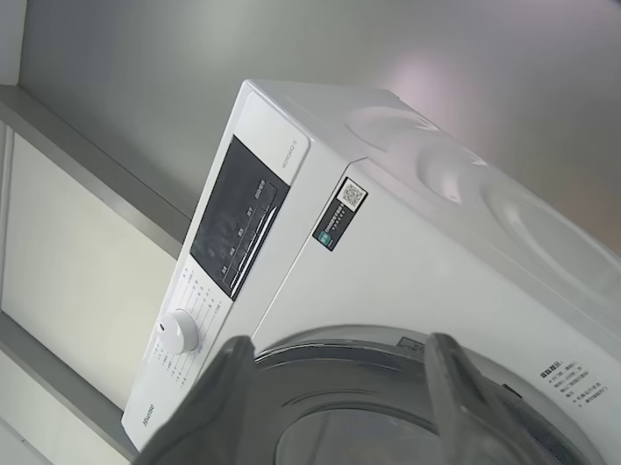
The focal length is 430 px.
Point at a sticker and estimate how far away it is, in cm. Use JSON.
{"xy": [341, 210], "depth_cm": 39.7}
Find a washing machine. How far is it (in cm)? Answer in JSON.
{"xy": [373, 245], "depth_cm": 39.4}
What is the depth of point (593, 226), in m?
1.139
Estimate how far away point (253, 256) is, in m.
0.461
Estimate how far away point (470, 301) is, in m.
0.376
